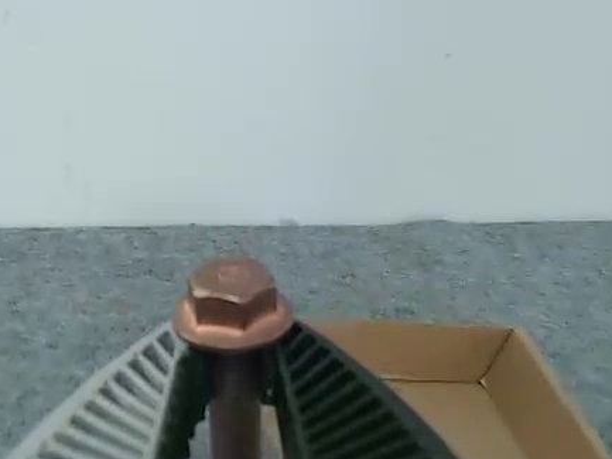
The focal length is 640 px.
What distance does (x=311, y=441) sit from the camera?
0.091 metres

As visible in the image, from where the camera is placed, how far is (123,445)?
87 mm

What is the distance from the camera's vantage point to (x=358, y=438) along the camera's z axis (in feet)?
0.300

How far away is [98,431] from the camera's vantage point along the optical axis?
8.9 centimetres

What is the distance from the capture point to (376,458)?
3.44 inches

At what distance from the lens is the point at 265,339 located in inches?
4.30
